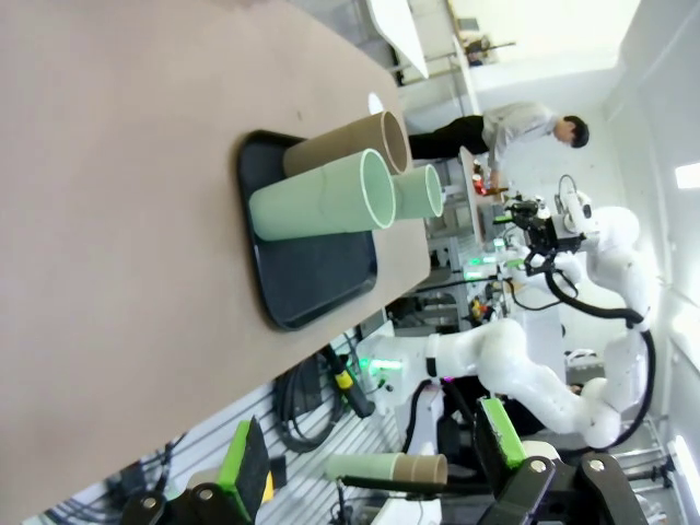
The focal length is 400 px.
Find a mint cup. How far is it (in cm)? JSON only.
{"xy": [419, 190], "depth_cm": 60.2}
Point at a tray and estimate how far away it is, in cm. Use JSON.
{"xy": [310, 276], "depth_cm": 56.8}
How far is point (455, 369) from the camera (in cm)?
91.3
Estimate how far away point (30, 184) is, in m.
0.231
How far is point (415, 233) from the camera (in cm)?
103.0
